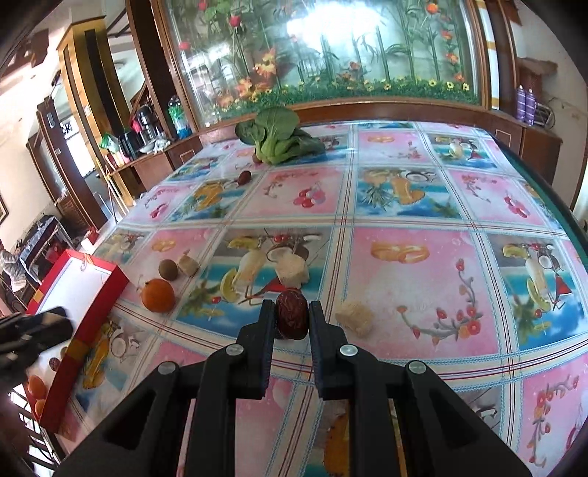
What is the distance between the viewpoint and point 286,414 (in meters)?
0.111

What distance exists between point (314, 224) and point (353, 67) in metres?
1.178

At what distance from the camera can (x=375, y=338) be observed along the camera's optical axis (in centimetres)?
13.7

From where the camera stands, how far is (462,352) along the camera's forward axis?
107 millimetres

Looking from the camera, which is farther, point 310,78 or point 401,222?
point 310,78

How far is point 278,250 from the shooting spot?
22.0 centimetres

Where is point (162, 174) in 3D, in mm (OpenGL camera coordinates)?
(-915, 523, -1356)

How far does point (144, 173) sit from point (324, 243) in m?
1.731

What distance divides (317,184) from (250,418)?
27.5cm

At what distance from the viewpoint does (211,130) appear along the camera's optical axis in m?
1.229

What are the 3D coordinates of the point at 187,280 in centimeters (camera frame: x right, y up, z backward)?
(-10.9, -3.4, -21.9)

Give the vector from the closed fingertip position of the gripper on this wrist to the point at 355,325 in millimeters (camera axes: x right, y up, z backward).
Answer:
(43, -17, -17)

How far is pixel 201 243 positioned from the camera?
259 millimetres

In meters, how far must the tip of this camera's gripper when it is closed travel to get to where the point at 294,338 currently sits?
0.019

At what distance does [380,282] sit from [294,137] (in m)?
0.297

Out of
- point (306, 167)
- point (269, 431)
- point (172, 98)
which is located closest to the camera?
point (269, 431)

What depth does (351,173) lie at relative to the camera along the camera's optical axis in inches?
12.04

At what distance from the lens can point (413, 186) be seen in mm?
251

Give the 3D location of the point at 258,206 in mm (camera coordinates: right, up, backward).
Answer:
(-42, 54, -289)

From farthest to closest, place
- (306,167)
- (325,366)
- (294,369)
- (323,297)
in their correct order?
(306,167) → (323,297) → (294,369) → (325,366)

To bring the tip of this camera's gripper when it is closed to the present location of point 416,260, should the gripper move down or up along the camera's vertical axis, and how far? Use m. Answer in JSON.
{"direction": "up", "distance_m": 0.026}

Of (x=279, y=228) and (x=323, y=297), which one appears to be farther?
(x=279, y=228)

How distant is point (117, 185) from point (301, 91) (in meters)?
1.808

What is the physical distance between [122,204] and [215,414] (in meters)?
2.366

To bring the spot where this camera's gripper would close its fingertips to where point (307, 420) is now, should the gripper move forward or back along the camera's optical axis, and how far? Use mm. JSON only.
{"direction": "back", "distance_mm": 23}

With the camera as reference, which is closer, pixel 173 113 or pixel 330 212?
pixel 330 212

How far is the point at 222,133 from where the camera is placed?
1235 millimetres
